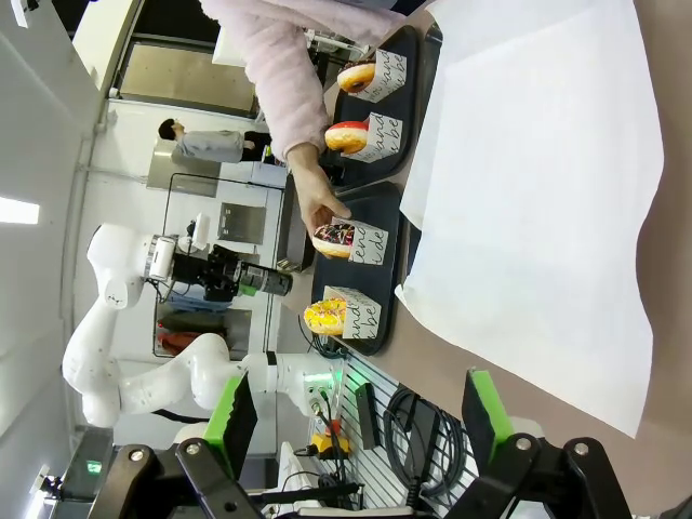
Judge whether the white paper at (541, 195) lies more than 20 cm away from the camera. Yes.
What depth would a depth sensor at the camera report for the point at (417, 495)? Report lengths in cm. Round it. 62 cm.
Which is at less depth: the point at (465, 173) or the point at (49, 277)? The point at (465, 173).
What distance separates the point at (70, 110) from the point at (427, 196)? Report lengths in cm. Round it. 311 cm.
Not the pixel distance, the real one: how far is the white paper at (541, 195) from the point at (49, 277)? Report lengths in cm. Round it. 336 cm.
